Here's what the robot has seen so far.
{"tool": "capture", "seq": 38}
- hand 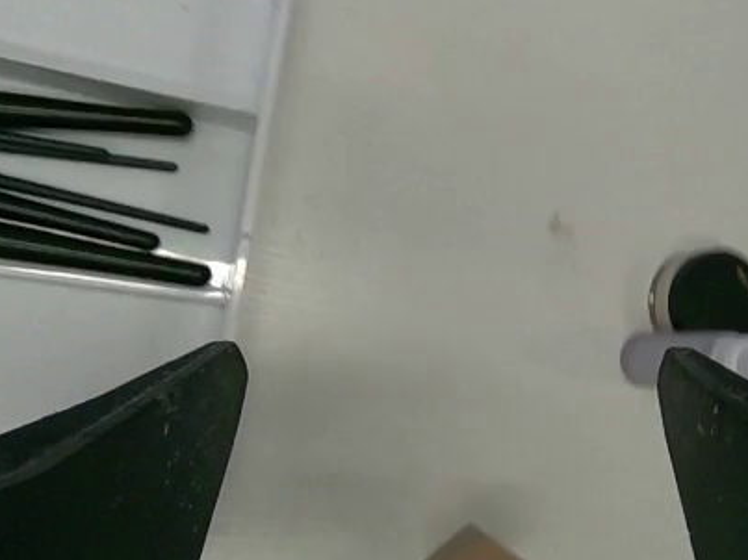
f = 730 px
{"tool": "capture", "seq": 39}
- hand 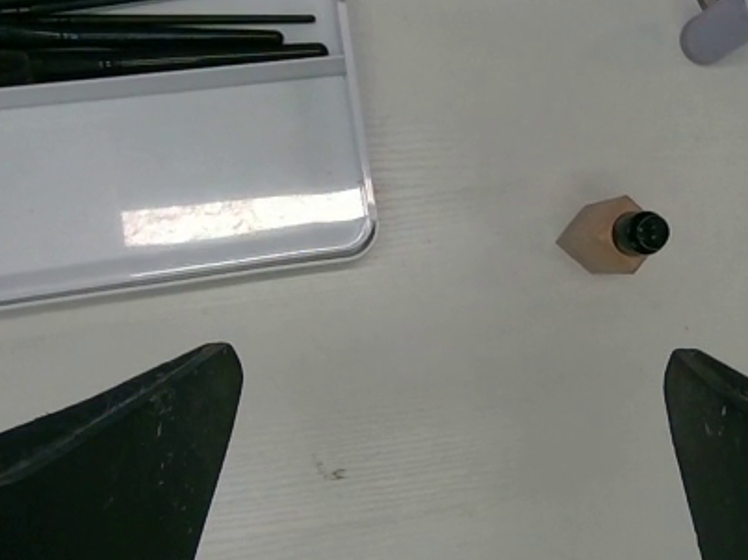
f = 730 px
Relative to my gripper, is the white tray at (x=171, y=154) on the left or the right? Left, no doubt.
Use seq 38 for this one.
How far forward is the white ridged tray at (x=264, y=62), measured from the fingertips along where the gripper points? Around 206 millimetres to go.
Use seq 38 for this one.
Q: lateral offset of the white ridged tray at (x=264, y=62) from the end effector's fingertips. Looks like 94 millimetres left.
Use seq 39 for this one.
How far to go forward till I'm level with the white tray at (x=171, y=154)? Something like 221 millimetres.
